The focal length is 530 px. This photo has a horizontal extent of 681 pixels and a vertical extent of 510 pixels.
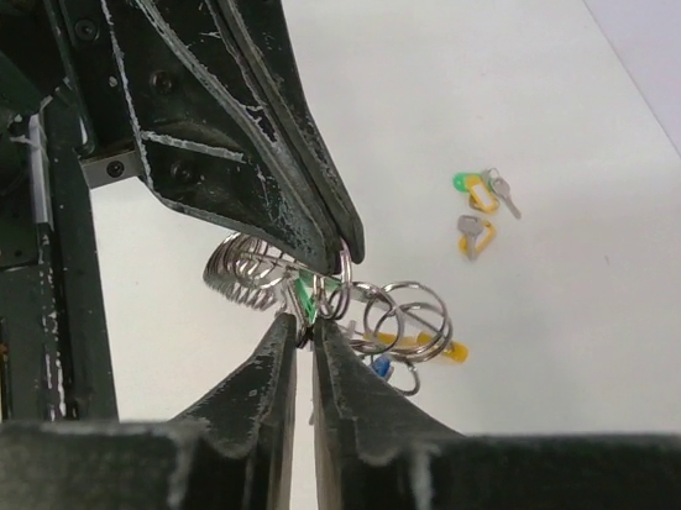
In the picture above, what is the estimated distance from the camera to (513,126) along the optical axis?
0.66 meters

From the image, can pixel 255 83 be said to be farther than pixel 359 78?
No

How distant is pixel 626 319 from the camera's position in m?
0.57

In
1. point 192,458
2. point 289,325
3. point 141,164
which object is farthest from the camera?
point 141,164

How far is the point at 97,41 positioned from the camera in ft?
0.51

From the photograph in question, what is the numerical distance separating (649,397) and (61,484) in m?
0.61

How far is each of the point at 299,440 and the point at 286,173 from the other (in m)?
0.37

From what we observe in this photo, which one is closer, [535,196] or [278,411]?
[278,411]

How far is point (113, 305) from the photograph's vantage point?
468 millimetres

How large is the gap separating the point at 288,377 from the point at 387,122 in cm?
55.2

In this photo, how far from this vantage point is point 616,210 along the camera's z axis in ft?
2.08

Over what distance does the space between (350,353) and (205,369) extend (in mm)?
378

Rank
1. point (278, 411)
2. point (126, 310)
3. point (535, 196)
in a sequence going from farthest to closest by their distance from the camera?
point (535, 196) → point (126, 310) → point (278, 411)

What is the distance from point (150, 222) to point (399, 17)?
42.8 centimetres

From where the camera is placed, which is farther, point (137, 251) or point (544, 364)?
point (544, 364)

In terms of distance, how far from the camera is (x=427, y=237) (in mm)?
566

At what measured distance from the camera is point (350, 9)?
2.267ft

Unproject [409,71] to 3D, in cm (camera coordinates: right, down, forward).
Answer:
(8.4, -22.7, 66.4)

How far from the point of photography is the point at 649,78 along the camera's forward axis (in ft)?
2.34

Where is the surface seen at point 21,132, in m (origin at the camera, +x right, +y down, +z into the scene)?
(-0.314, -0.121, 0.504)

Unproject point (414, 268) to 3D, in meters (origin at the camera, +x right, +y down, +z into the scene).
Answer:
(0.074, 0.014, 0.547)

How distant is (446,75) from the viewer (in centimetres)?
67.3

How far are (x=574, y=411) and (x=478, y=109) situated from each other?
36.2cm
